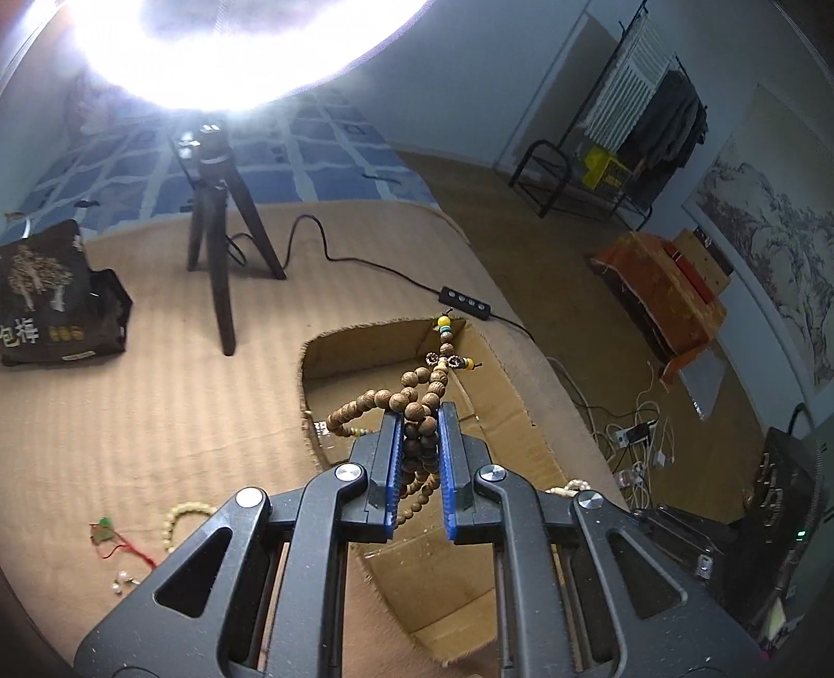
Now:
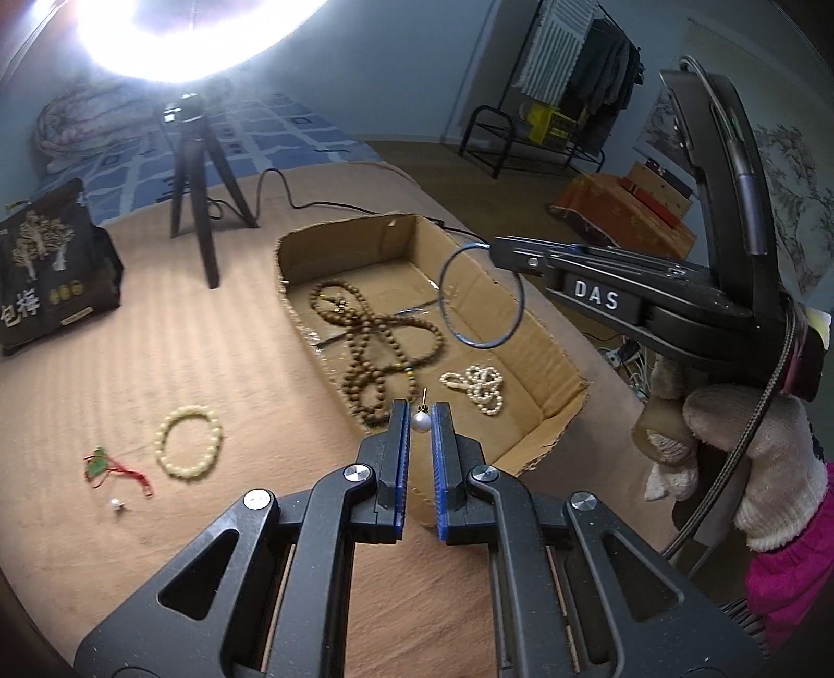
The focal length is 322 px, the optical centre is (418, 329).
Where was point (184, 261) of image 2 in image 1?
[199, 311]
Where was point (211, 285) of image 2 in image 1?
[226, 351]
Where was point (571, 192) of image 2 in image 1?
[615, 249]
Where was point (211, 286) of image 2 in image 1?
[226, 352]
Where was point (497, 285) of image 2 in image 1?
[533, 428]
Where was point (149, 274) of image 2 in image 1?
[159, 320]
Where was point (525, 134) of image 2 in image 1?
[579, 177]
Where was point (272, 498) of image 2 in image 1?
on the gripper
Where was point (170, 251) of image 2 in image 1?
[185, 293]
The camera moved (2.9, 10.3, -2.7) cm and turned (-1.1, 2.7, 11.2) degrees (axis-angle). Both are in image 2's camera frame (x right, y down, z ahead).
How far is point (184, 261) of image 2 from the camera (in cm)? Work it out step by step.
Match in image 1: (199, 311)
Lens distortion: too large to triangulate
Depth ≈ 29.9 cm
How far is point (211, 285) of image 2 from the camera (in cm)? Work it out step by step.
Match in image 1: (226, 351)
Lens distortion: too large to triangulate
Depth ≈ 28.9 cm
